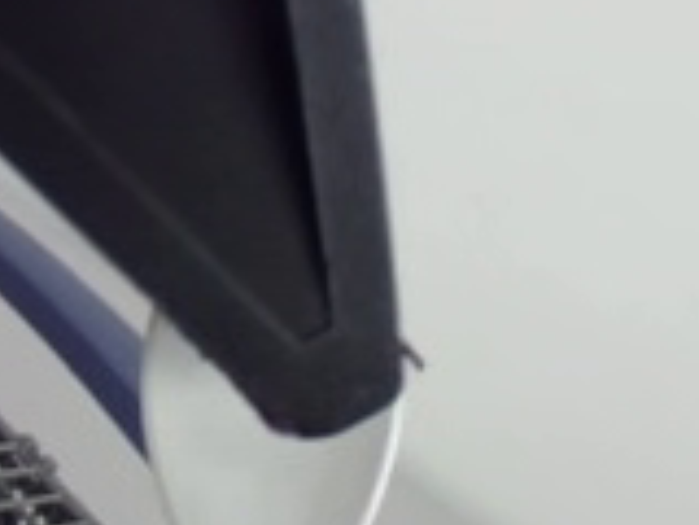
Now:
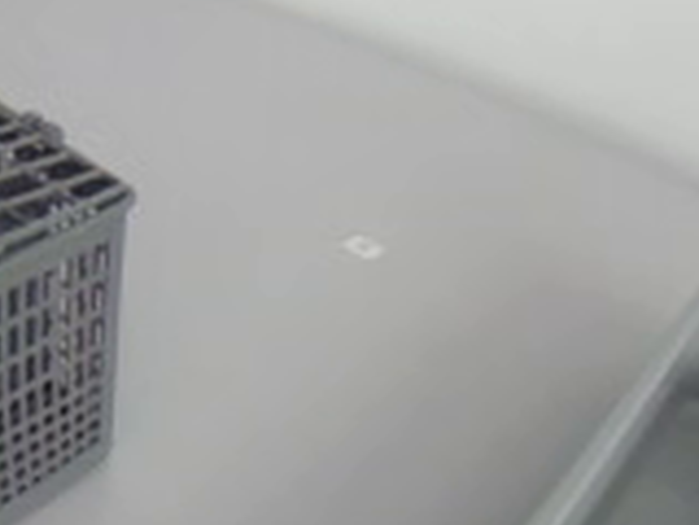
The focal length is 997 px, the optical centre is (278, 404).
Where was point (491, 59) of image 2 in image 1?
[489, 502]
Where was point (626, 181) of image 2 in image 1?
out of view
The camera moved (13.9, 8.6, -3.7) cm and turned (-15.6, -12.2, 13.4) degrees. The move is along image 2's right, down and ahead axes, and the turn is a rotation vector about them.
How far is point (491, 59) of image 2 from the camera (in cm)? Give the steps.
In image 1: (489, 502)
Lens distortion: too large to triangulate
Estimated depth ≈ 71.1 cm
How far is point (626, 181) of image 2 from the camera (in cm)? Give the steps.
In image 1: out of view, so can't triangulate
Estimated depth ≈ 63.9 cm
